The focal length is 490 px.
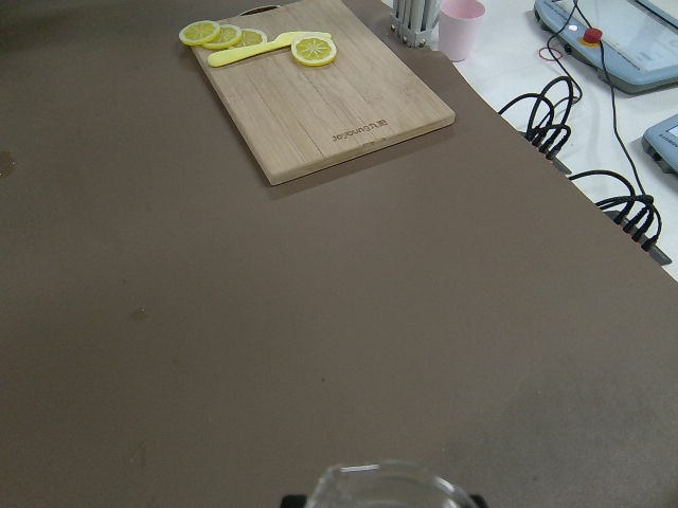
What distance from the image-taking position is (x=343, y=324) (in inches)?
17.05

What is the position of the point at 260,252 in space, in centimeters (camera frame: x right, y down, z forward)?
(-7.8, 0.0, 47.9)

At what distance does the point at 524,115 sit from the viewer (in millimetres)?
764

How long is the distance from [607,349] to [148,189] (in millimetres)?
474

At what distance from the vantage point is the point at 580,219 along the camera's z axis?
509mm

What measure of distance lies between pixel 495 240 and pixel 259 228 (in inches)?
9.39

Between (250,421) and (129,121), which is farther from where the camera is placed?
(129,121)

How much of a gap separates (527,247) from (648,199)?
0.18 m

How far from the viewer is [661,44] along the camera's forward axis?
0.85 meters

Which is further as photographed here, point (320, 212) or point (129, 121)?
point (129, 121)

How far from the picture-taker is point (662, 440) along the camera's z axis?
1.235 feet

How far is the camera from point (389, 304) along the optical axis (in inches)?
17.57

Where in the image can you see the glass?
[387, 490]

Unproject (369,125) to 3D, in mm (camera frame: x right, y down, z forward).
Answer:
(34, -148, 569)

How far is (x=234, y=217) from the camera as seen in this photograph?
50.5 centimetres

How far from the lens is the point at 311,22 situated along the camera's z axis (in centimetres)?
70.2

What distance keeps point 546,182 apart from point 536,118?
0.26 m

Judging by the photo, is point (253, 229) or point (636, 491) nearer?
point (636, 491)
